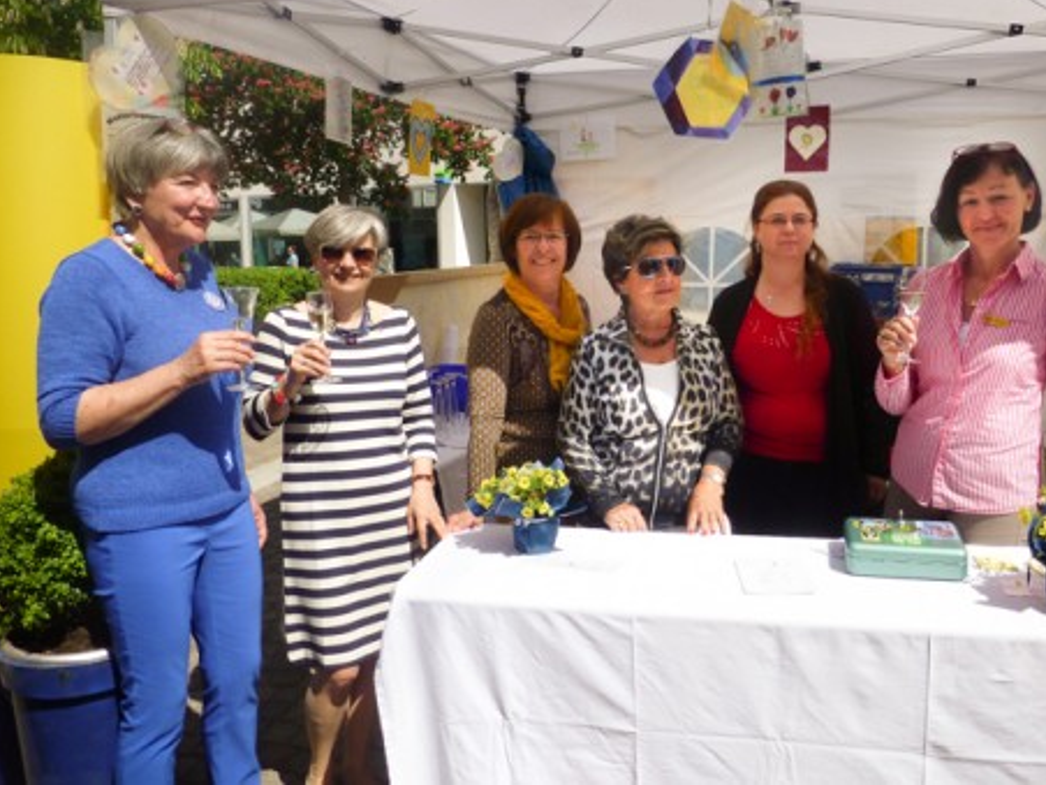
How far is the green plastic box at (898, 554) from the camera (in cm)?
176.6
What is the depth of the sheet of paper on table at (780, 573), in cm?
177.1
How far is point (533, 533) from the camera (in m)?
1.91
